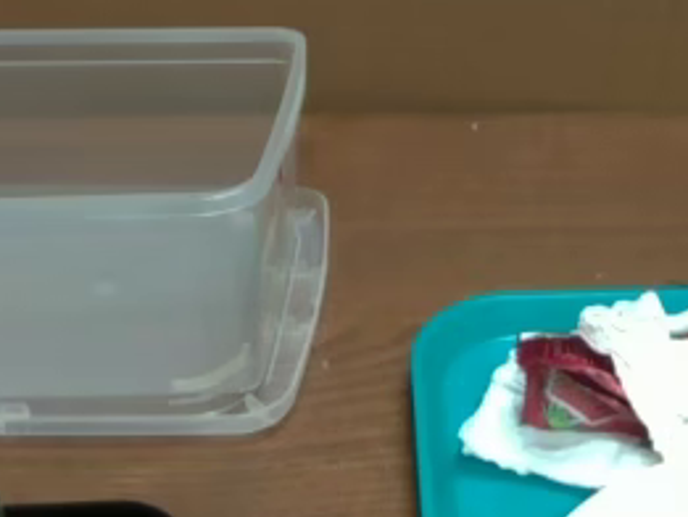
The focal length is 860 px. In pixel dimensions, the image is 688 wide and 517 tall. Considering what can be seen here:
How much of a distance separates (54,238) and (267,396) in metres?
0.106

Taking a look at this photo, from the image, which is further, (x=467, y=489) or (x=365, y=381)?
(x=365, y=381)

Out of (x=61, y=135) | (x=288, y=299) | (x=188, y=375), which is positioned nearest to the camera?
(x=188, y=375)

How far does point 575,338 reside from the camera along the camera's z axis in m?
0.314

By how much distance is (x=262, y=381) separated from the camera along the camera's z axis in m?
0.365

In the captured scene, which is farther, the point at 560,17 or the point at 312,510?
the point at 560,17

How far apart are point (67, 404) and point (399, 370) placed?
13.7cm

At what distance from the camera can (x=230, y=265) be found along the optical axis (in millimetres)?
325

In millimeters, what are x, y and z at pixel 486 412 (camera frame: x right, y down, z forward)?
(55, 59, 325)

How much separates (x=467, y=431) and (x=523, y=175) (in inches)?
9.62

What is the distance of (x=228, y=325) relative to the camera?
354 mm

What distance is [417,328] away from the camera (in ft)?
1.312

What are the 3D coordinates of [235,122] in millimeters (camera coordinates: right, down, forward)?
(-56, -72, 460)

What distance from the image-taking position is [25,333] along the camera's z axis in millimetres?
361

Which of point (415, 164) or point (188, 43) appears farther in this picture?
point (415, 164)

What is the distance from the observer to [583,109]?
1.977 feet

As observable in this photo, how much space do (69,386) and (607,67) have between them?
1.354 ft

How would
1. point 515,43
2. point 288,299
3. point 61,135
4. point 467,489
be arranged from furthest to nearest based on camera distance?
point 515,43 → point 61,135 → point 288,299 → point 467,489

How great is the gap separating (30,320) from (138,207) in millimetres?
87

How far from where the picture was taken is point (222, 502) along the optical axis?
0.318 m

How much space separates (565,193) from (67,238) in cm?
30.0

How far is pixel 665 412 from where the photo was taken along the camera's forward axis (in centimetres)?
29.8

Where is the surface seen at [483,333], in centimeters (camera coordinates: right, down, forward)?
(6.2, 3.3, 37.7)
